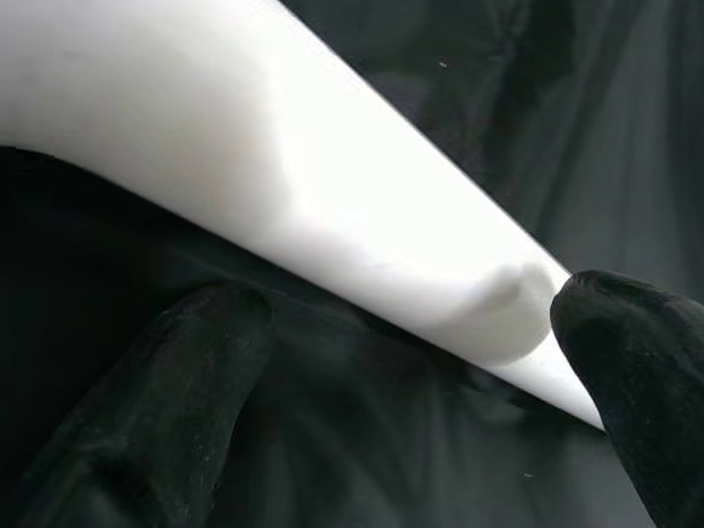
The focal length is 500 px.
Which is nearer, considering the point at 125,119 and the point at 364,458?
the point at 125,119

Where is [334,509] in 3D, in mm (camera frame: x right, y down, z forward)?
(-4, 53, 106)

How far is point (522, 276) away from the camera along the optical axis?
10.4cm

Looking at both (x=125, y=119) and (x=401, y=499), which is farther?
(x=401, y=499)

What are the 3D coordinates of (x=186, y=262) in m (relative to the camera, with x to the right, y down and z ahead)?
(-0.031, 0.000, 0.095)

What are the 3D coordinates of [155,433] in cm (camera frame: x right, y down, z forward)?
(-2.4, 2.1, 6.1)

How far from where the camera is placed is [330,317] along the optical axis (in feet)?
0.374

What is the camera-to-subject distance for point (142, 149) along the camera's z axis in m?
0.066

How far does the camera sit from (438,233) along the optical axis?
0.090m

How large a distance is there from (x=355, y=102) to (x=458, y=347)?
0.060 meters

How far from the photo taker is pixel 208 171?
0.070m

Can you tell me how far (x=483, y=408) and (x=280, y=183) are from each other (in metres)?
0.091

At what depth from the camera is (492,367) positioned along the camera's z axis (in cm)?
11.4

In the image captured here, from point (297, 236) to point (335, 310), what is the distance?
0.037 meters

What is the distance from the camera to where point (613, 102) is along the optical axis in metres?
0.197

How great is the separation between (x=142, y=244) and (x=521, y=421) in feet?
0.360

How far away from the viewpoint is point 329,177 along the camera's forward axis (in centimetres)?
7.7

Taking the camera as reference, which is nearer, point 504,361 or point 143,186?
point 143,186

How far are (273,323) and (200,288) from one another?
0.016 meters

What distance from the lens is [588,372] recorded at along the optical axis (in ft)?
0.271

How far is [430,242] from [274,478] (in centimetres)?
5.8
